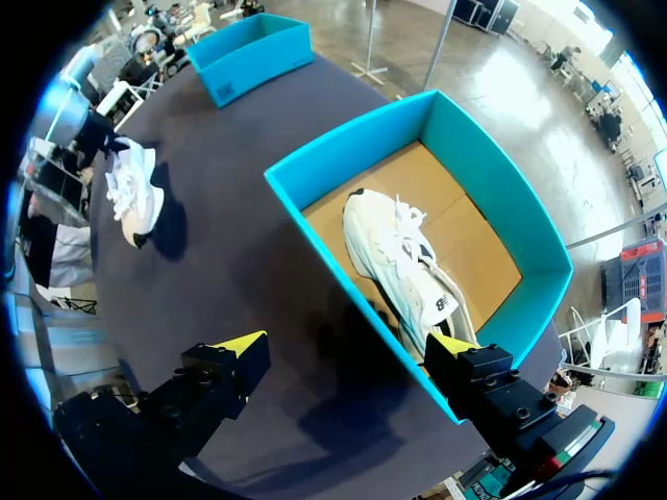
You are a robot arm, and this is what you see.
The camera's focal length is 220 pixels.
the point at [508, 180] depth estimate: 260 millimetres
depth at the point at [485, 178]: 303 millimetres
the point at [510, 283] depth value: 341 millimetres
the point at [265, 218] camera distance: 357 millimetres
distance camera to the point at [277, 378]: 311 millimetres
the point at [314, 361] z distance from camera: 318 millimetres
